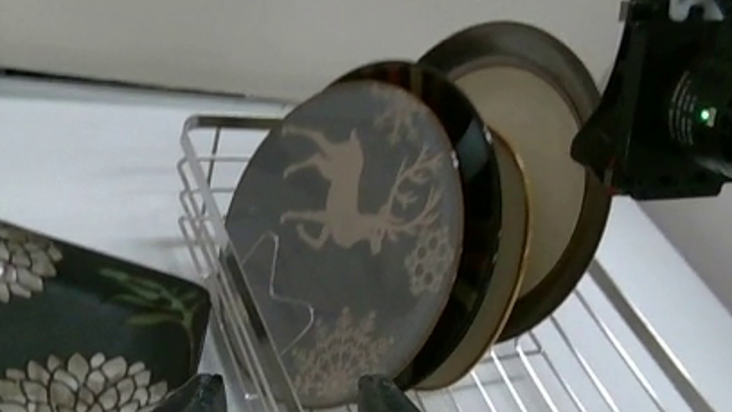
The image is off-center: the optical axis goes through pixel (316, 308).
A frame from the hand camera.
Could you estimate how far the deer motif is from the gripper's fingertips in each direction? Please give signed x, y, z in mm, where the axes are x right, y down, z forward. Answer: [24, -69, 301]
